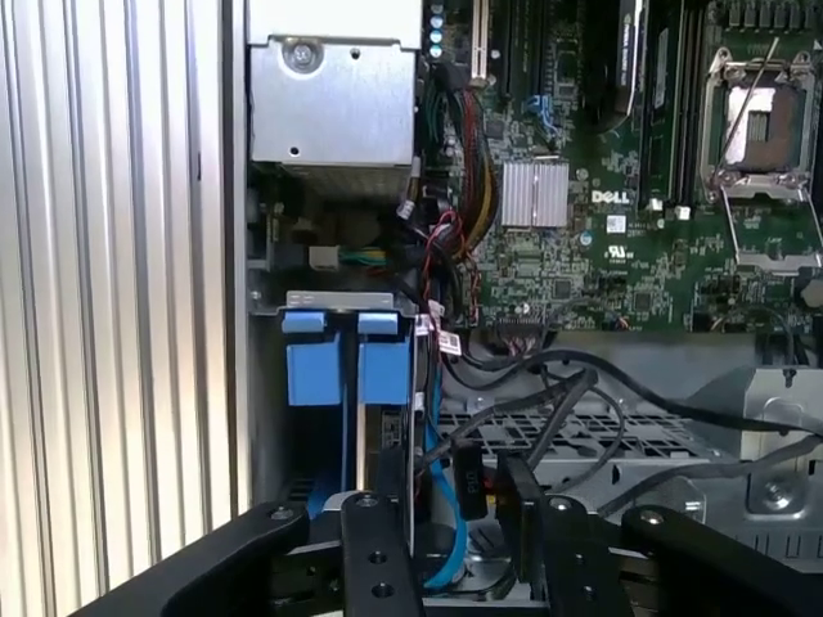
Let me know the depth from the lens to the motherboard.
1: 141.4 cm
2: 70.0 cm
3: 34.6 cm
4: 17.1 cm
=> 3
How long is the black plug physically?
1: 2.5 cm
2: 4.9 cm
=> 1
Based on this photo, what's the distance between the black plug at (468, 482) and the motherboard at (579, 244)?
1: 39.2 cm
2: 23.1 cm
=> 2
